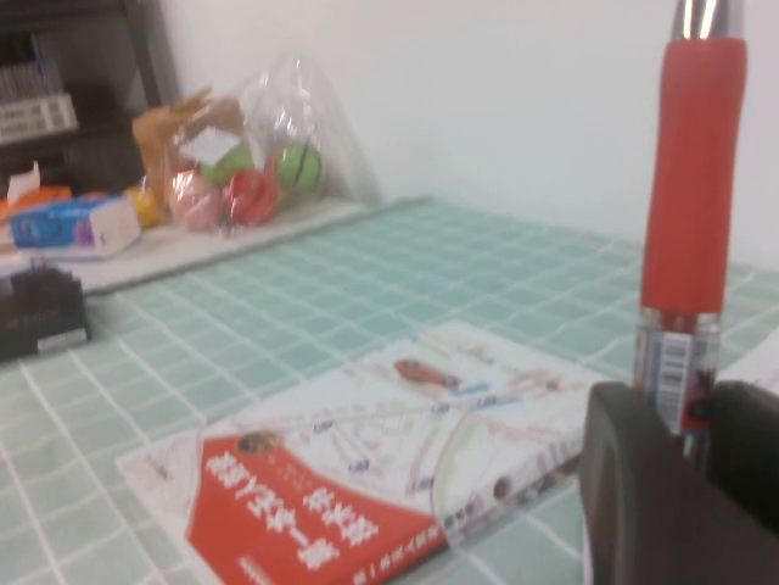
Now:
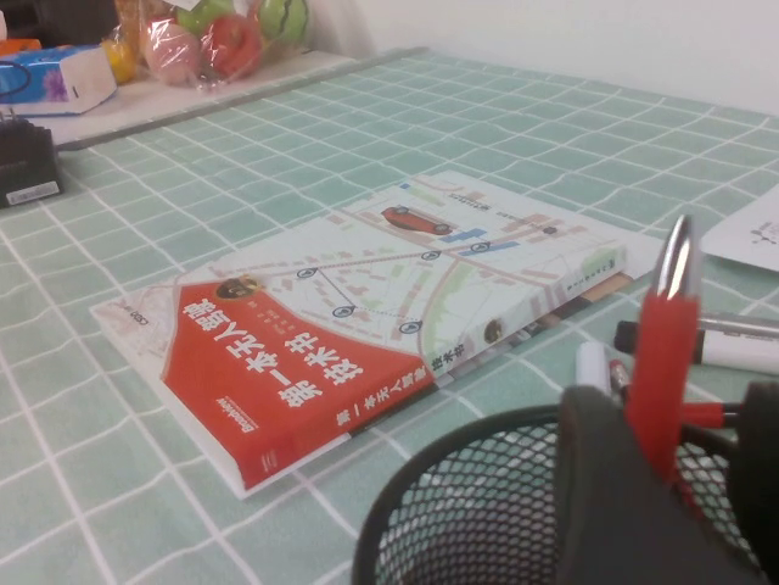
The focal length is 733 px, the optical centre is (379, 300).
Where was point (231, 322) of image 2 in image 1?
[252, 477]
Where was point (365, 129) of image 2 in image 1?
[376, 277]
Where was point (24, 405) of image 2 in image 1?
[53, 560]
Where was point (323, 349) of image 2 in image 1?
[339, 506]
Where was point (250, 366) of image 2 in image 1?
[270, 524]
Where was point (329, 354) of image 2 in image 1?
[345, 511]
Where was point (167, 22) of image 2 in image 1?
[191, 174]
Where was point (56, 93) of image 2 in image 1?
[85, 240]
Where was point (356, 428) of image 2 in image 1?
out of view
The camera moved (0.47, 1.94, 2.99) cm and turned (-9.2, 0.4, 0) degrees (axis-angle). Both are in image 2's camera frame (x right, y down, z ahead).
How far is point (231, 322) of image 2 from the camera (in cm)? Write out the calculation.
In image 1: (252, 477)
Lens distortion: small
Without the rotation = (252, 477) rotated by (9.2, -0.4, 0) degrees = (250, 356)
Disparity in y = 356 - 322 = 34 px
Pixels from centre = 356 - 300 = 56 px
Depth = (focal length × move down - pixels from centre × move ahead) / disparity = (733 × 1.94 - 56 × 2.99) / 34 = (1422.02 - 167.44) / 34 = 1254.58 / 34 = 36.9 cm
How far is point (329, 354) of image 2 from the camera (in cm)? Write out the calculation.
In image 1: (345, 511)
Lens distortion: small
Without the rotation = (345, 511) rotated by (9.2, -0.4, 0) degrees = (341, 388)
Disparity in y = 388 - 354 = 34 px
Pixels from centre = 388 - 300 = 88 px
Depth = (focal length × move down - pixels from centre × move ahead) / disparity = (733 × 1.94 - 88 × 2.99) / 34 = (1422.02 - 263.12) / 34 = 1158.9 / 34 = 34.1 cm
